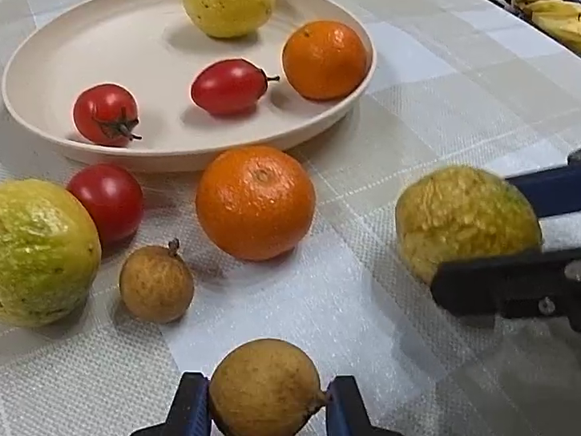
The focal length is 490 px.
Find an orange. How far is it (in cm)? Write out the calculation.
Pixel: (256, 197)
Edge pixels: (195, 203), (315, 203)
Apparent span = 315 − 195 = 120 px
True span ≈ 4.7 cm
Distance from the camera = focal length × true span / apparent span = 490 × 4.7 / 120 = 19.2 cm
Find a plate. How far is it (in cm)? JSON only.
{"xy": [135, 38], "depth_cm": 32.5}
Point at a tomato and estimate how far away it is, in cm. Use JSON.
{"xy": [109, 190], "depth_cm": 19.7}
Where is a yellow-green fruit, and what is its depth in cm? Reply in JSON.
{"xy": [24, 248], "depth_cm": 15.0}
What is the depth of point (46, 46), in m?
0.29
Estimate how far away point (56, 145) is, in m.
0.22
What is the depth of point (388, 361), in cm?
18.2
